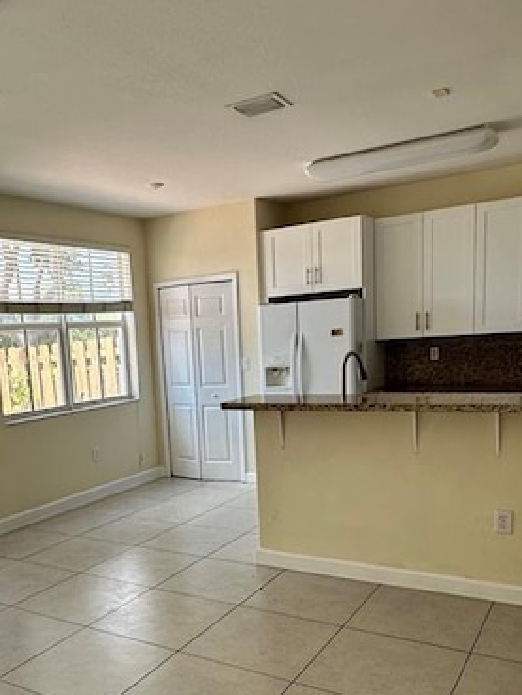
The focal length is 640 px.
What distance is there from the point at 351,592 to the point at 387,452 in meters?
0.79

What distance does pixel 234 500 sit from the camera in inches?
219

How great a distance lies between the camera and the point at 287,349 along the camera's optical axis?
499cm

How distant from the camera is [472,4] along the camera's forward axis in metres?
2.75

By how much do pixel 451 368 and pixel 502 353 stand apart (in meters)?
0.38

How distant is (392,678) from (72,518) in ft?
11.2

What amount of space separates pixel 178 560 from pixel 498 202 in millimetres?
3375

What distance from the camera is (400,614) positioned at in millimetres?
3139

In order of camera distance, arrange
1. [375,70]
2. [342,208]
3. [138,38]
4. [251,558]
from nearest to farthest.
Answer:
1. [138,38]
2. [375,70]
3. [251,558]
4. [342,208]

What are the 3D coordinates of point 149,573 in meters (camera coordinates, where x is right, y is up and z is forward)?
(-0.71, -1.44, 3.79)

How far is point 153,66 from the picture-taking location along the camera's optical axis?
297cm

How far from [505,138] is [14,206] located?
3.52 metres

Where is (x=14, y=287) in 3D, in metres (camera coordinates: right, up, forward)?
(-1.99, 0.44, 5.03)

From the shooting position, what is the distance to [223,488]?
6.03 metres

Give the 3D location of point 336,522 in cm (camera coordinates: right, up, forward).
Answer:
(42, -106, 372)

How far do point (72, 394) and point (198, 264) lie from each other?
1.74 meters

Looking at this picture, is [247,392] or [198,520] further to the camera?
[247,392]

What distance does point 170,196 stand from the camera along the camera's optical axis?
559cm

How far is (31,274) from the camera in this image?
17.1 ft

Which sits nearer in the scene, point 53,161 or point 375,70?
point 375,70

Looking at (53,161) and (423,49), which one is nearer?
(423,49)

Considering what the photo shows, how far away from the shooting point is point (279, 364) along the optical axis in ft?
16.4

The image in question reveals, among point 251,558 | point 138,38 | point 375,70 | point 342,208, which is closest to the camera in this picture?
point 138,38
